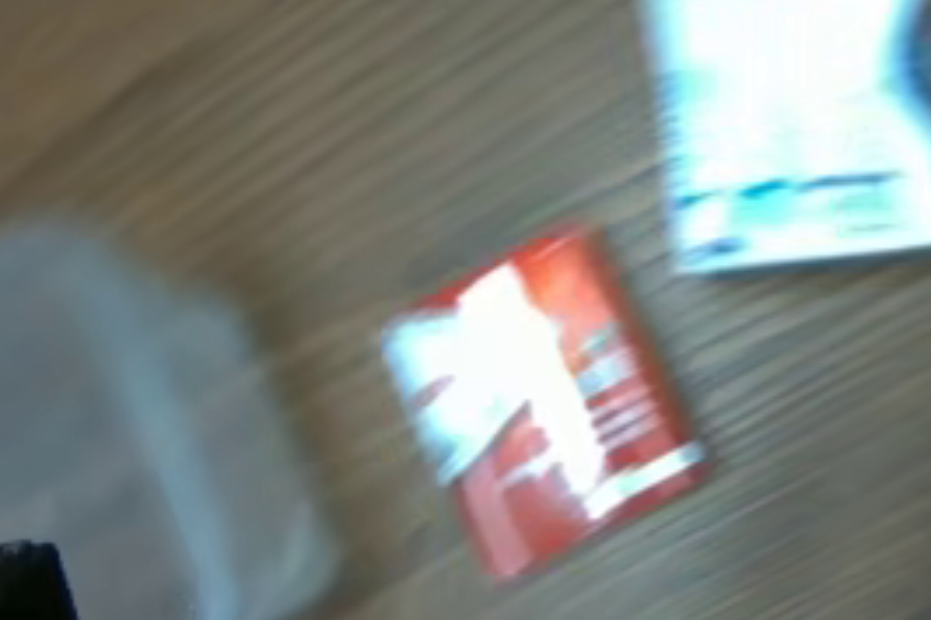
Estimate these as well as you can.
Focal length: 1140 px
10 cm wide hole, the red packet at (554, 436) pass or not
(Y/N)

Y

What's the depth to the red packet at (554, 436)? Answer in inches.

approximately 13.4 in

